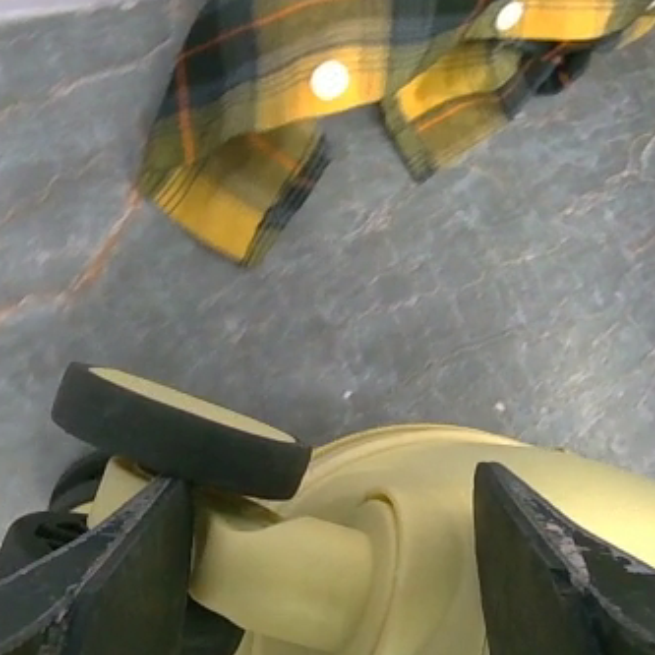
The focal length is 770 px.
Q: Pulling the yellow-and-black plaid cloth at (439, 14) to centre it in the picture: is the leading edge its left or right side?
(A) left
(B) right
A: A
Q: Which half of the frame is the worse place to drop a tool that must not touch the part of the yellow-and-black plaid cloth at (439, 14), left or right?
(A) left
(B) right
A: B
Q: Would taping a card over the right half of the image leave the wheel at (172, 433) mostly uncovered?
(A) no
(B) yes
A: B
